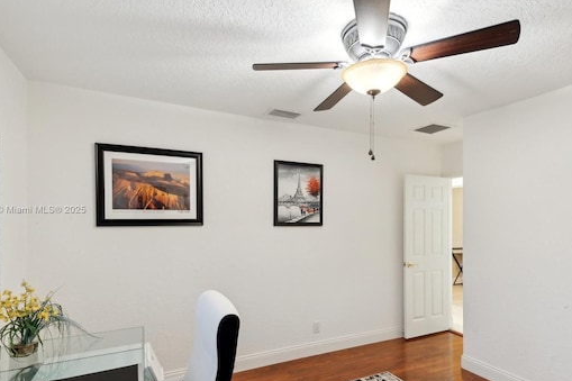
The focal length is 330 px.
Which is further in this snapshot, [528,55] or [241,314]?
[241,314]

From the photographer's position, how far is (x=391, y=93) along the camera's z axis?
2659 mm

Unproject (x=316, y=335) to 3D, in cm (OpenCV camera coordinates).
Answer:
(33, 155, 343)

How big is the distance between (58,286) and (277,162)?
6.80 feet

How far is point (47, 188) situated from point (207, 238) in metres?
1.24

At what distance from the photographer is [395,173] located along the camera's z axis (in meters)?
4.01

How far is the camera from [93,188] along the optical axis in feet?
8.71

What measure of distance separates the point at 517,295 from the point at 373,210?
64.4 inches

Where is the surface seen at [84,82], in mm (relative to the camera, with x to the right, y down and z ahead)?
(-1463, -779, 2542)

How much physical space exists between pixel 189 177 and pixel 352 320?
2.35 meters

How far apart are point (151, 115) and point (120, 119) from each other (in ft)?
0.77

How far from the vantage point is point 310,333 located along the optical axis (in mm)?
3406

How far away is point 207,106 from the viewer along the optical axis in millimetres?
3001

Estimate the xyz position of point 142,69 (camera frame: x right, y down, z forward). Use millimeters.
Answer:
(-955, -804, 2313)

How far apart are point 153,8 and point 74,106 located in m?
1.39

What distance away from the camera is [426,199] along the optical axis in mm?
4053

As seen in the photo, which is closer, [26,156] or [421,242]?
[26,156]

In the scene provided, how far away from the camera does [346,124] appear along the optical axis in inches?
137

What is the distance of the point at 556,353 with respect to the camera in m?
2.35

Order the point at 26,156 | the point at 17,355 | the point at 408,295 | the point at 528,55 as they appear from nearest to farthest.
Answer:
the point at 17,355 → the point at 528,55 → the point at 26,156 → the point at 408,295

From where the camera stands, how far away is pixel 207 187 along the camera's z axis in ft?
10.0

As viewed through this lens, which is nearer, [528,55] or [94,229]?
[528,55]

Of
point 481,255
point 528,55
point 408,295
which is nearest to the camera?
point 528,55
